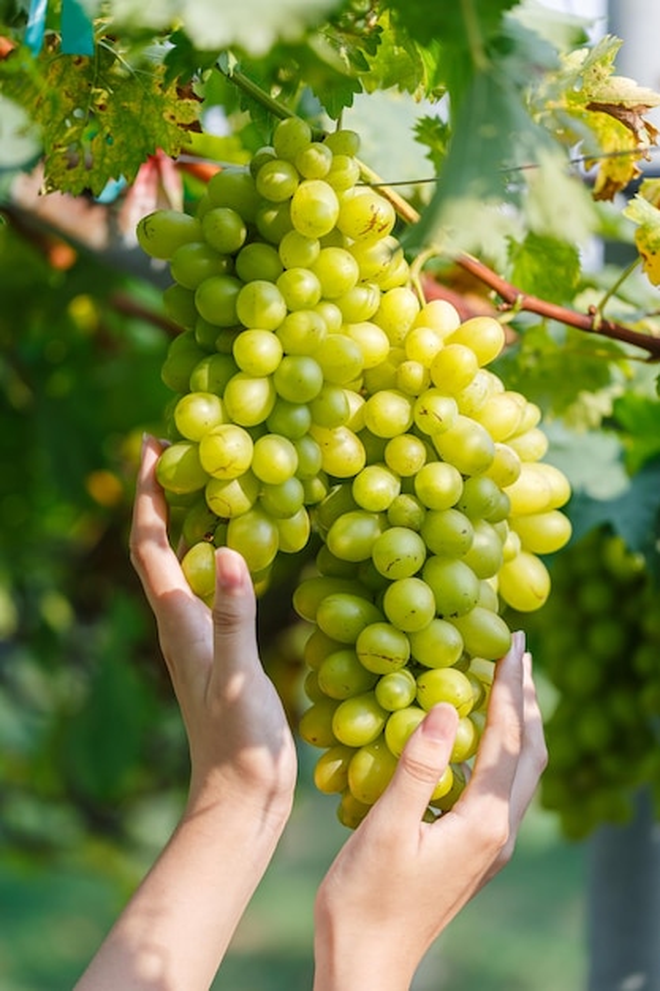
[request] What's the depth to the green grape at (371, 771)?
[reply] ~73.0cm
[request] Find the real distance, not the image one, between the bunch of green grapes at (352, 451) and the green grape at (371, 771).
[reply] ~12.7cm
[request] Check whether the distance from the camera to the bunch of green grapes at (352, 451) is below 31cm.
[reply] no
[request] What's the range from the camera to the spot at pixel (67, 178)?
[reply] ~78.7cm
[request] What's the depth to the spot at pixel (409, 698)?
[reply] ~72.8cm
[request] what is distance between the grape leaf at (105, 119) and the spot at pixel (67, 178)
[reply] ~3.3cm
